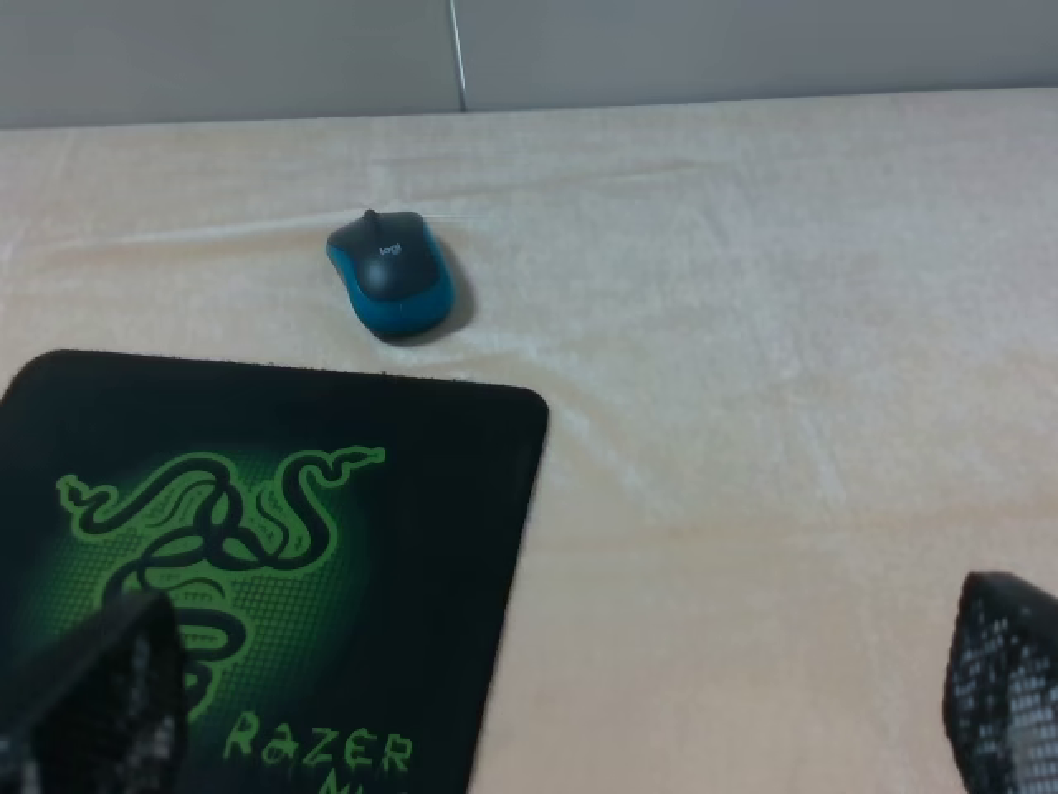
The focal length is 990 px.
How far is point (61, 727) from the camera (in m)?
0.092
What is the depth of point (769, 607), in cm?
41.2
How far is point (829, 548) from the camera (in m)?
0.428
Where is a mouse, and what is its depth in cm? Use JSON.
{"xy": [387, 257], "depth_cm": 51.1}
